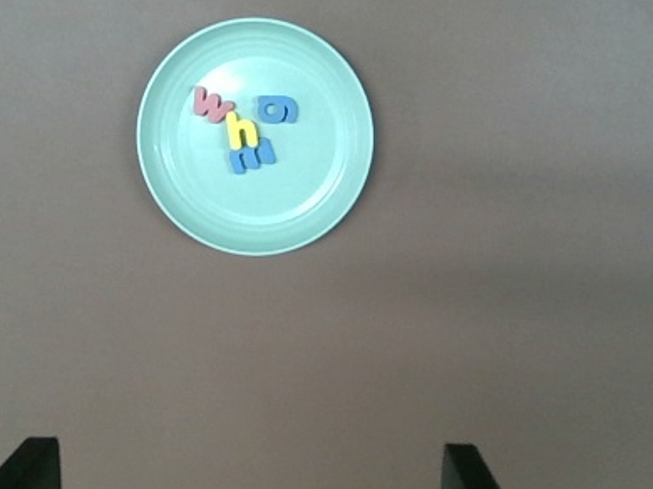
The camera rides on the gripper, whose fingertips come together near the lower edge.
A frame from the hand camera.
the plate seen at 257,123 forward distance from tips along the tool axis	41.0 cm.
